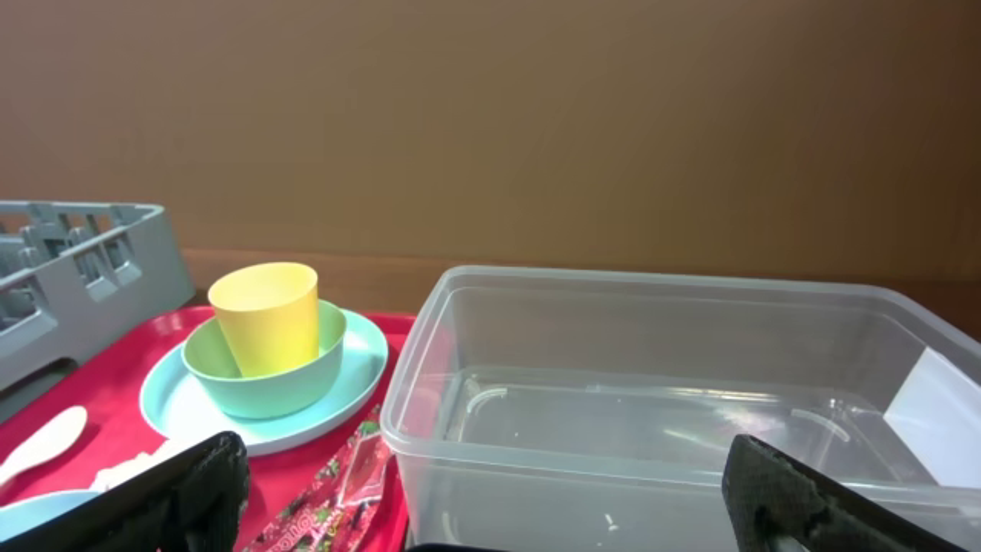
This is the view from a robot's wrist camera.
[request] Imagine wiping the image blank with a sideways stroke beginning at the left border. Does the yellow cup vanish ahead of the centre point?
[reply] yes
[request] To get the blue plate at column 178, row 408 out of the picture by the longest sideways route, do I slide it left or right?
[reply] right
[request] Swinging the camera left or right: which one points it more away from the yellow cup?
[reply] right
